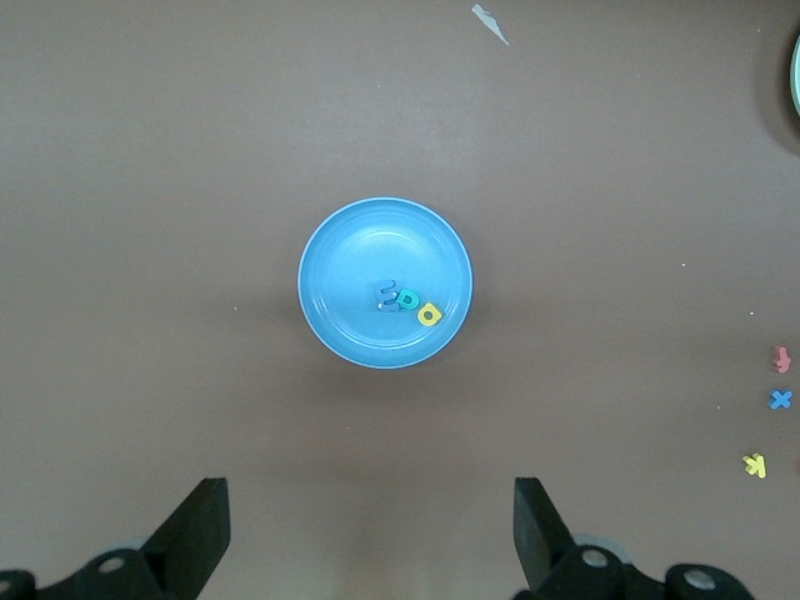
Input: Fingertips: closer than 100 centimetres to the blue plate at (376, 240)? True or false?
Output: true
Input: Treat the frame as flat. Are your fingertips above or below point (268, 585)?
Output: above
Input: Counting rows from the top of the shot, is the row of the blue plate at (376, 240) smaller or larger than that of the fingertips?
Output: smaller
